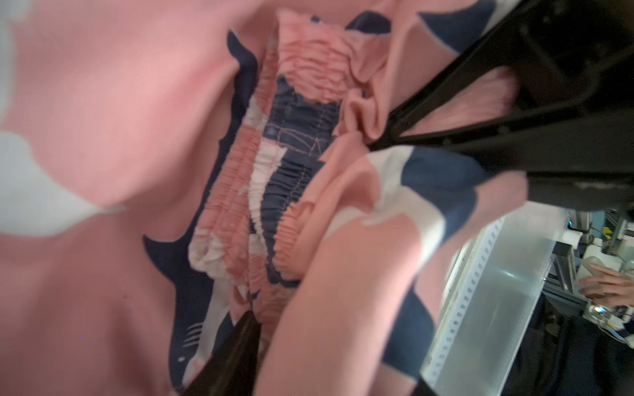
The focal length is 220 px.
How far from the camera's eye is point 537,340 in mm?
737

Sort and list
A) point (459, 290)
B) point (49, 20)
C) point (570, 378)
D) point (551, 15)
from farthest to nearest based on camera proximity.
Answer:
point (570, 378)
point (459, 290)
point (551, 15)
point (49, 20)

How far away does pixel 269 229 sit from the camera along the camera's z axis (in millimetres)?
79

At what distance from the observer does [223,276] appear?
99mm

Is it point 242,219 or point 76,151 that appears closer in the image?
point 76,151

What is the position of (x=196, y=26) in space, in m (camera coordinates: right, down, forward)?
(-0.036, -0.050, 0.070)

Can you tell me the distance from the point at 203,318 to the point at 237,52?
11.3 centimetres

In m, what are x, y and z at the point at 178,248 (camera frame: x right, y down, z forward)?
(-0.060, 0.022, 0.101)

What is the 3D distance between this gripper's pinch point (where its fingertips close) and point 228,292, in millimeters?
42

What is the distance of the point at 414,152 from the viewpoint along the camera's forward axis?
0.226 ft

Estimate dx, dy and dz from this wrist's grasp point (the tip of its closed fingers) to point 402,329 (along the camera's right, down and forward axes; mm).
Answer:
(23, -19, -38)

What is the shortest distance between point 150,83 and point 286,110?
0.042m

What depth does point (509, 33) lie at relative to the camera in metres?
0.080

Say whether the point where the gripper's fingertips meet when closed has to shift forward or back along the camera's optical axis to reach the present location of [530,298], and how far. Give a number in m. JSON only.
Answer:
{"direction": "forward", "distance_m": 0.405}

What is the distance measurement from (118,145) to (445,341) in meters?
0.362

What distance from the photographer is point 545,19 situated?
0.077m

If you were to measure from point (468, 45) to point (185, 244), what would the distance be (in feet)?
0.451

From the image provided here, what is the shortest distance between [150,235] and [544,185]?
14.5 cm

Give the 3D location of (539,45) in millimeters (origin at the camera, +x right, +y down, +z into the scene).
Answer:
(80, -50, 78)

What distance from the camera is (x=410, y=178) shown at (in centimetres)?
6.7

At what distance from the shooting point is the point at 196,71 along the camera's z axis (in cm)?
7.4

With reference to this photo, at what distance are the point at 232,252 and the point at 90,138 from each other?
0.059 metres

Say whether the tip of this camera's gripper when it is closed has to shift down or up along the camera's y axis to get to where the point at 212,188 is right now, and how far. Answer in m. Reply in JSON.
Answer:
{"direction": "up", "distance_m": 0.054}

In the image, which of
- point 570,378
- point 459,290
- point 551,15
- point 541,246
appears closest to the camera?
point 551,15

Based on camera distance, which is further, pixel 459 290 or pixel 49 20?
pixel 459 290

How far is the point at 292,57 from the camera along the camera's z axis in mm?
83
